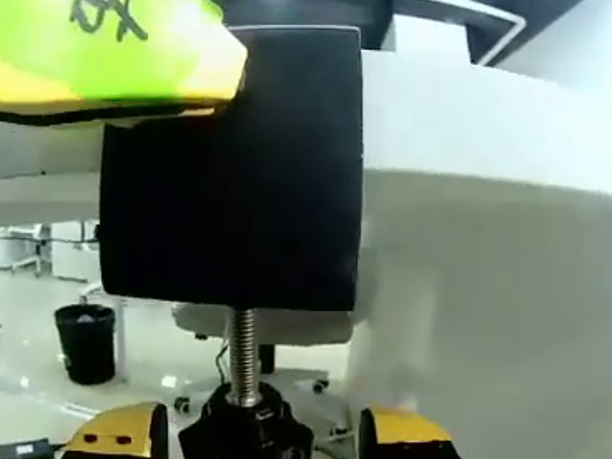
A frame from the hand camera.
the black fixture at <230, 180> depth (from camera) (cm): 6.0
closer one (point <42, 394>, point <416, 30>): point <42, 394>
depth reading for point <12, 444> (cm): 60.0
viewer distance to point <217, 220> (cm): 6.0
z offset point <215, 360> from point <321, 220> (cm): 144.8
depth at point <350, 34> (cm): 5.9
